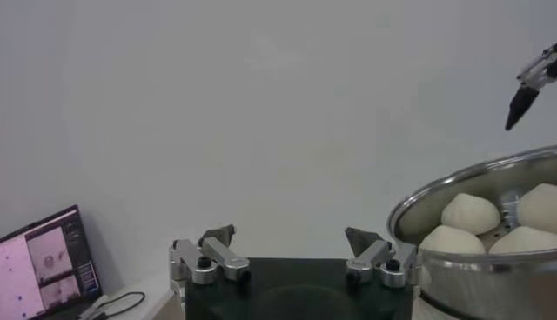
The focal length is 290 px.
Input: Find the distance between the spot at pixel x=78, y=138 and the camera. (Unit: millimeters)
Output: About 730mm.
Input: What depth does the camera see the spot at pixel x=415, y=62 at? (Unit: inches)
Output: Depth: 24.3in.
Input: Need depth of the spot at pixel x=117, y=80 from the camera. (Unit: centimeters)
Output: Roughly 70.6cm from the viewpoint.
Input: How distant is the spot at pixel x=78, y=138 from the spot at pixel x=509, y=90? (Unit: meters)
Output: That's roughly 1.017m.
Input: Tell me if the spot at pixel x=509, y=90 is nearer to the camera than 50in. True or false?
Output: true
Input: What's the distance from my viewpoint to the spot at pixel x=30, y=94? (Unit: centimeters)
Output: The depth is 73.5cm.
